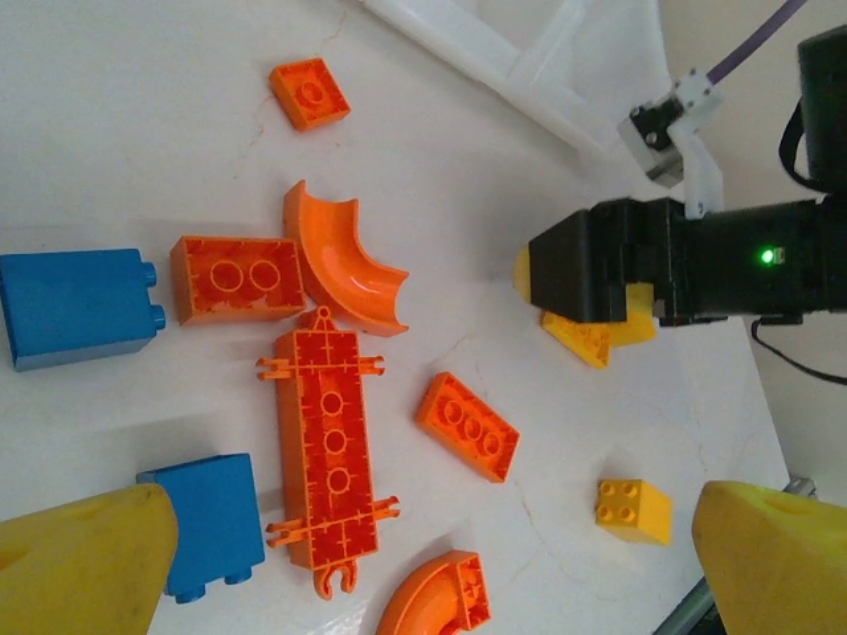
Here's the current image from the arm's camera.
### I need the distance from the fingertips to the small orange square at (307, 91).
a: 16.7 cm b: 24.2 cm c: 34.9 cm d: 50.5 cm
b

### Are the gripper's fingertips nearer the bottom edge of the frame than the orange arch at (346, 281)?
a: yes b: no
a

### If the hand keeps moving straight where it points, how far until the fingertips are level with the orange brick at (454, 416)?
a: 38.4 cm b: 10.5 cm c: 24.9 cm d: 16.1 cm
d

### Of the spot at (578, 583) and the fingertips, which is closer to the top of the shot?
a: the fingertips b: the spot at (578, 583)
a

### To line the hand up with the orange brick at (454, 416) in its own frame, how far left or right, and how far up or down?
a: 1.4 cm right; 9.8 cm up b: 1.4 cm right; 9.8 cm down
b

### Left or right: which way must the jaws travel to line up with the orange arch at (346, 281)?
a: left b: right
a

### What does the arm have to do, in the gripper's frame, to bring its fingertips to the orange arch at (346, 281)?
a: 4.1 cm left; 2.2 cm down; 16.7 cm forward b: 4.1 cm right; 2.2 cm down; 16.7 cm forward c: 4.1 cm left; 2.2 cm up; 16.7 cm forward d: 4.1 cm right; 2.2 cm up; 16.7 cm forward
a

